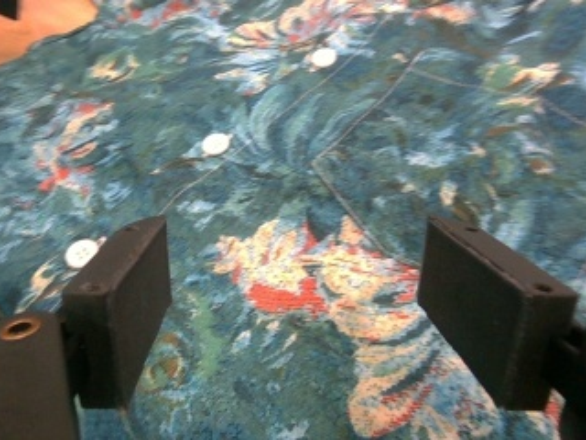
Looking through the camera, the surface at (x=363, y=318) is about 12.8 cm away.
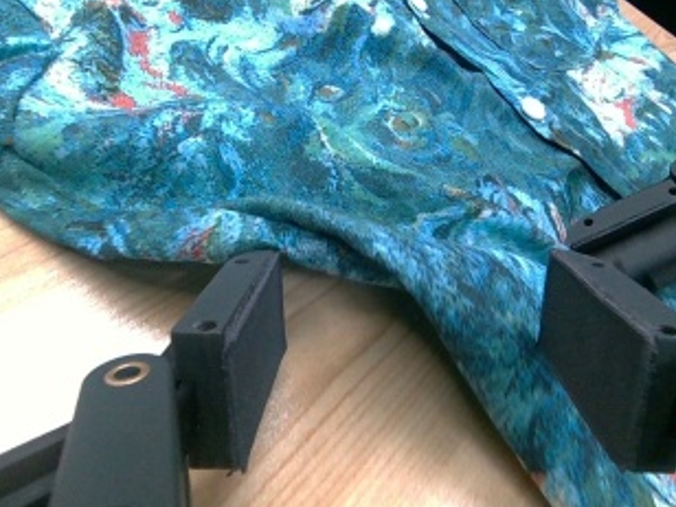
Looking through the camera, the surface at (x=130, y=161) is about 11.5 cm away.
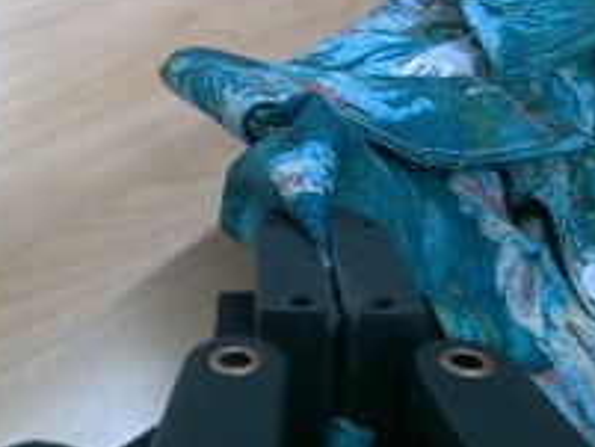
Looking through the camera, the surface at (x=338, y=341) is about 8.3 cm away.
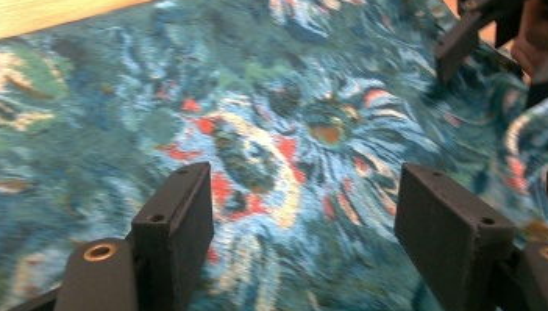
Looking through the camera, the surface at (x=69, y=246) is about 10.2 cm away.
